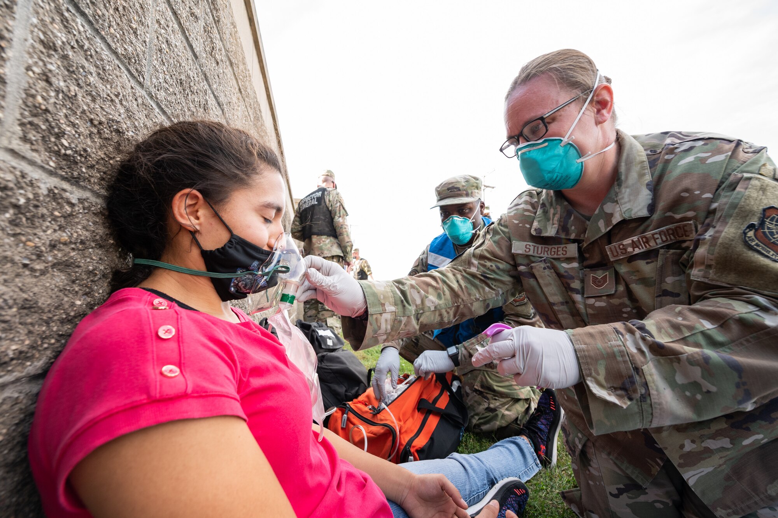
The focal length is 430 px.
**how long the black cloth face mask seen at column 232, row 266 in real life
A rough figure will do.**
Approx. 19cm.

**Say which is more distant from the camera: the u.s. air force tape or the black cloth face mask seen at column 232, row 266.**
The u.s. air force tape.

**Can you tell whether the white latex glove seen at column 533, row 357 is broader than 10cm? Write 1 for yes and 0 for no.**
0

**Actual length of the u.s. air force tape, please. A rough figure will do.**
Approx. 15cm.

